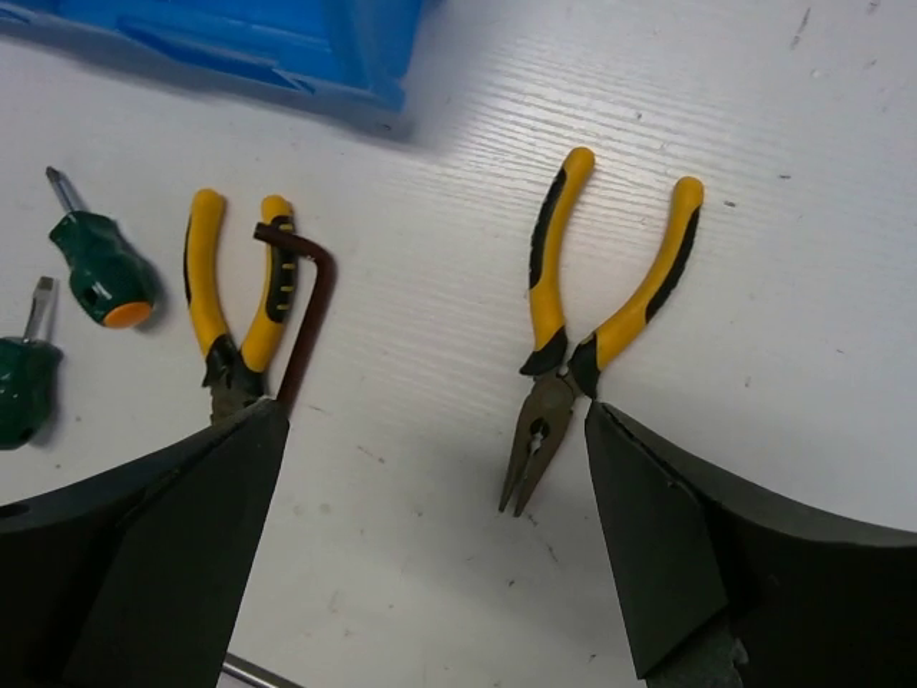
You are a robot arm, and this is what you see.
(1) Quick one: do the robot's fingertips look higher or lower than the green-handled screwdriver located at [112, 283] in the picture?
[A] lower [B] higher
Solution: A
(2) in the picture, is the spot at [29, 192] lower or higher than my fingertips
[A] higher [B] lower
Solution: A
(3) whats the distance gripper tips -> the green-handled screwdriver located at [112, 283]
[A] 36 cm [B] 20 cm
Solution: B
